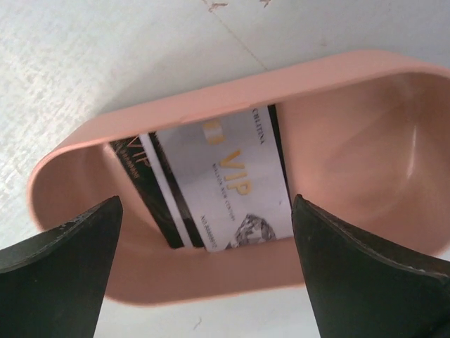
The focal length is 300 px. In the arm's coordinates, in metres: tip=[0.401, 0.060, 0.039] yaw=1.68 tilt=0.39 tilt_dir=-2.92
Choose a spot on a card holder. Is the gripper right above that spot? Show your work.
Card holder: at (387, 123)
Going straight down, the gripper lands at: (206, 187)
Error right in the picture ≈ 0.088 m
Error up in the picture ≈ 0.037 m
Picture right, in the arm's axes = (cos(yaw), sin(yaw)) = (cos(1.68), sin(1.68)) = (-0.109, 0.994)
Picture up, in the arm's axes = (-sin(yaw), cos(yaw)) = (-0.994, -0.109)
Move = error right × picture right + error up × picture up = 0.088 × (-0.109, 0.994) + 0.037 × (-0.994, -0.109) = (-0.046, 0.083) m
Goal = tip + move = (0.401, 0.060) + (-0.046, 0.083) = (0.355, 0.143) m
Length of the move = √((-0.046)² + 0.083²) = 0.095 m
Lined up (within 0.02 m)? 0.095 ≥ 0.02, so no
